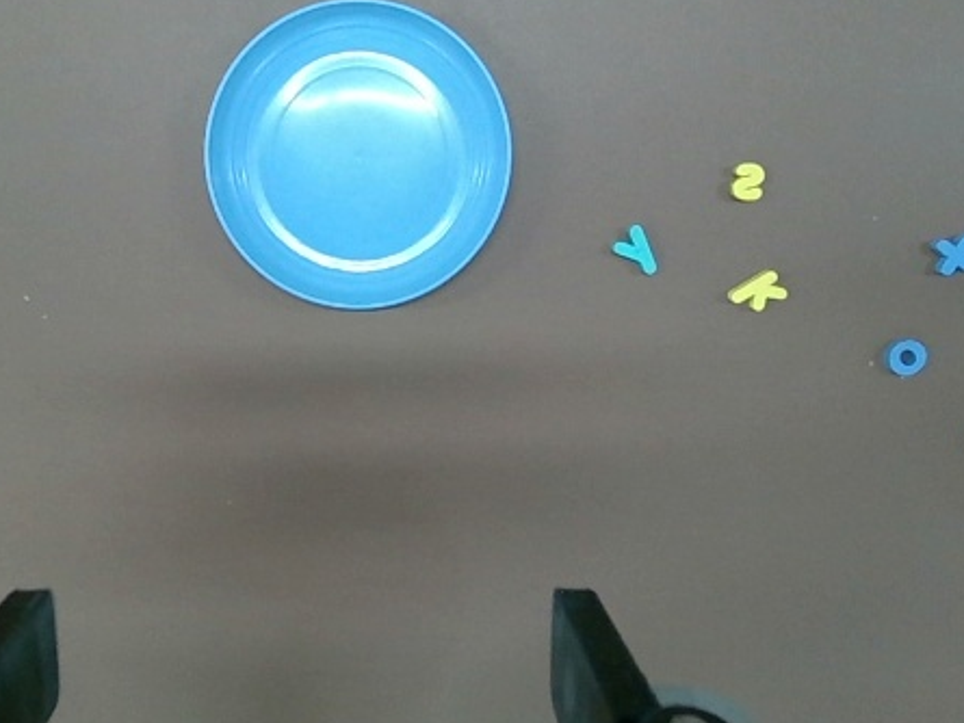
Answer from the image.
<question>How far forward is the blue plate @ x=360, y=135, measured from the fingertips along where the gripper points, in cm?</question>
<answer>~40.2 cm.</answer>
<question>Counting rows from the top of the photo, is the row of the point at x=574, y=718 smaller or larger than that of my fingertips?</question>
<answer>Larger.</answer>
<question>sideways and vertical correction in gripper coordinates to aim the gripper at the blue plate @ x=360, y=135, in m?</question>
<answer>0.010 m to the right, 0.130 m up.</answer>
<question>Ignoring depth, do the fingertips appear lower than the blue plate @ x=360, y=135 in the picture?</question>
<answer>Yes.</answer>
